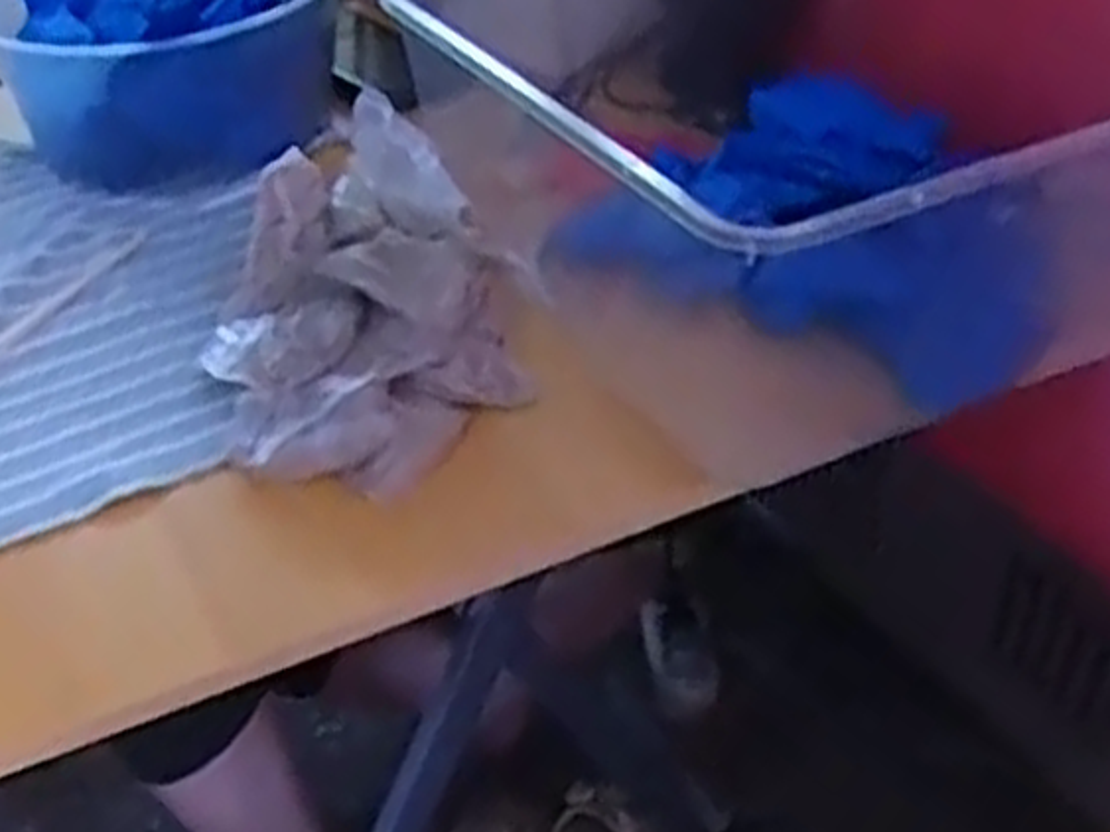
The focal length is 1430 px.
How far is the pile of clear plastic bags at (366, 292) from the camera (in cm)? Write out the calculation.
Edge pixels: (236, 464), (513, 252)
Physical span ≈ 16.1 cm
Apparent span = sqrt((513 - 236)^2 + (464 - 252)^2) = 349 px
Depth = focal length * physical span / apparent span = 1430 * 16.1 / 349 = 66.0 cm
